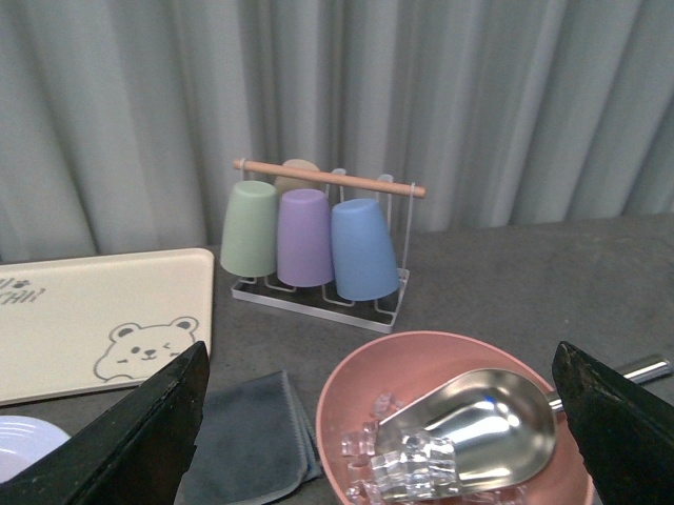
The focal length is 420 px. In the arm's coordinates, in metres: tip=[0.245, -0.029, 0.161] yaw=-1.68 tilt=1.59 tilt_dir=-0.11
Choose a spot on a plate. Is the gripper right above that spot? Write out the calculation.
Plate: at (23, 438)
Spot straight below the gripper: below the image
Gap right in the image ≈ -0.286 m
Gap up in the image ≈ 0.167 m
Image right, in the arm's axes = (cos(yaw), sin(yaw)) = (cos(-1.68), sin(-1.68)) = (-0.109, -0.994)
Image up, in the arm's axes = (-sin(yaw), cos(yaw)) = (0.994, -0.109)
Move = gap right × image right + gap up × image up = -0.286 × (-0.109, -0.994) + 0.167 × (0.994, -0.109) = (0.197, 0.266) m
New position = tip + move = (0.245, -0.029) + (0.197, 0.266) = (0.442, 0.237) m
Distance to move = √(0.197² + 0.266²) = 0.331 m
Lined up (within 0.02 m)? 0.331 ≥ 0.02, so no
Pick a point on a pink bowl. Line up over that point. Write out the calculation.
Pink bowl: at (358, 390)
Spot straight below the gripper: below the image
Gap right in the image ≈ 0.013 m
Gap up in the image ≈ 0.201 m
Image right, in the arm's axes = (cos(yaw), sin(yaw)) = (cos(-1.68), sin(-1.68)) = (-0.109, -0.994)
Image up, in the arm's axes = (-sin(yaw), cos(yaw)) = (0.994, -0.109)
Move = gap right × image right + gap up × image up = 0.013 × (-0.109, -0.994) + 0.201 × (0.994, -0.109) = (0.198, -0.035) m
New position = tip + move = (0.245, -0.029) + (0.198, -0.035) = (0.443, -0.064) m
Distance to move = √(0.198² + (-0.035)²) = 0.201 m
Lined up to begin with (within 0.02 m)? 0.201 ≥ 0.02, so no
